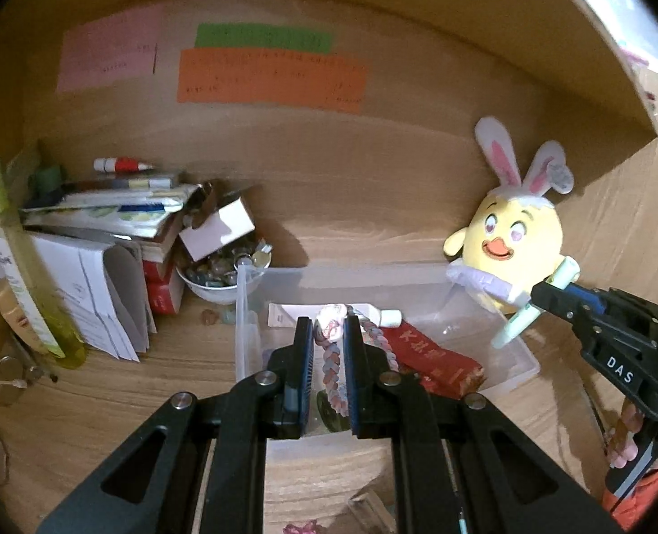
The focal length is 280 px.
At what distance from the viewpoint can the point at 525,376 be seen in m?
0.19

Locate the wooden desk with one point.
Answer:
(82, 396)

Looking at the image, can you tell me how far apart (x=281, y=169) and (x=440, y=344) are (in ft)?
0.92

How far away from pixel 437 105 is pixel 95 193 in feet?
1.30

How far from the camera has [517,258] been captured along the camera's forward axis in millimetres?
291

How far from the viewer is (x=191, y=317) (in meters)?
0.28

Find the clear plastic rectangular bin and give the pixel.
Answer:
(527,365)

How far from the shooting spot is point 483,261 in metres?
0.33

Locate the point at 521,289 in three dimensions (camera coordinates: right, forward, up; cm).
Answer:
(23.7, 28.0, -3.0)

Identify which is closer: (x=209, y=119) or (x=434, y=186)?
(x=209, y=119)

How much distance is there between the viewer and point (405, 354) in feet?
0.90

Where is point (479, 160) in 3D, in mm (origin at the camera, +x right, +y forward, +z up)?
(225, 345, 156)

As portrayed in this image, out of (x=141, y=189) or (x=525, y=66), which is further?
(x=525, y=66)

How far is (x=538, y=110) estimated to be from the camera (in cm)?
29.8

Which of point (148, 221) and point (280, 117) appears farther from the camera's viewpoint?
point (280, 117)

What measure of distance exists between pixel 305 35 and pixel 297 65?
0.04m

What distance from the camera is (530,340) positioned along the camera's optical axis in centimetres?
32.2

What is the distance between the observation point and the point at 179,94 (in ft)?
0.72

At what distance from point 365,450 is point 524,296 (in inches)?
10.00
